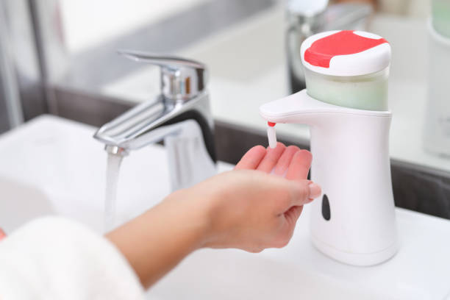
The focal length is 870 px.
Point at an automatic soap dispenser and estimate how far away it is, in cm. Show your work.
Pixel: (345, 143)
Edges: (334, 31), (359, 265)
Size in the image = sqrt((359 - 334)^2 + (265 - 31)^2) = 235 px
True size: about 19.9 cm
Distance = focal length * true size / size in the image = 870 * 19.9 / 235 = 73.7 cm
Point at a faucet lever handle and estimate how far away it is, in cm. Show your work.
Pixel: (174, 74)
Edges: (118, 50), (204, 89)
Size in the image = sqrt((204 - 118)^2 + (89 - 50)^2) = 94 px
True size: about 9.1 cm
Distance = focal length * true size / size in the image = 870 * 9.1 / 94 = 84.2 cm
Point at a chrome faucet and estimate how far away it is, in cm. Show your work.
Pixel: (169, 121)
Edges: (157, 55), (179, 187)
Size in the image = sqrt((179 - 157)^2 + (187 - 55)^2) = 134 px
True size: about 13.1 cm
Distance = focal length * true size / size in the image = 870 * 13.1 / 134 = 85.1 cm
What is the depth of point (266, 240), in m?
0.700
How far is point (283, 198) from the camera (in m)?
0.685
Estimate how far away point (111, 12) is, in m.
1.130
